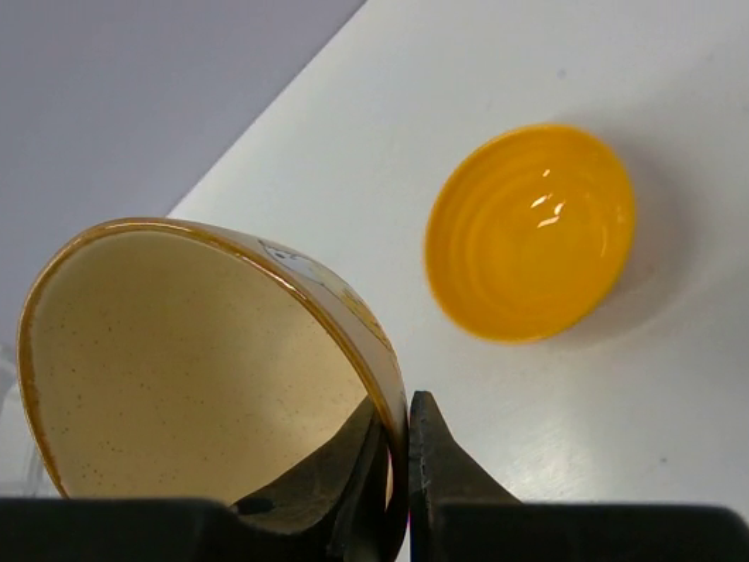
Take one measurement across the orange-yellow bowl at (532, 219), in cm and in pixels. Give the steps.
Physical size: about 12.6 cm
Edge pixels: (494, 339), (565, 126)
Size in the image = sqrt((565 - 494)^2 + (339 - 126)^2) = 225 px
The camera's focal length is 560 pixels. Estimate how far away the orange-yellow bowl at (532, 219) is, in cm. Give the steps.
Distance = focal length * physical size / size in the image = 560 * 12.6 / 225 = 31.4 cm
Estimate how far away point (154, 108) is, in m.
0.507
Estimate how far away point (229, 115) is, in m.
0.540
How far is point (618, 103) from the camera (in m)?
0.345
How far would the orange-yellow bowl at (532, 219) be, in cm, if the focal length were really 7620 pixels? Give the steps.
Distance = focal length * physical size / size in the image = 7620 * 12.6 / 225 = 426.7 cm
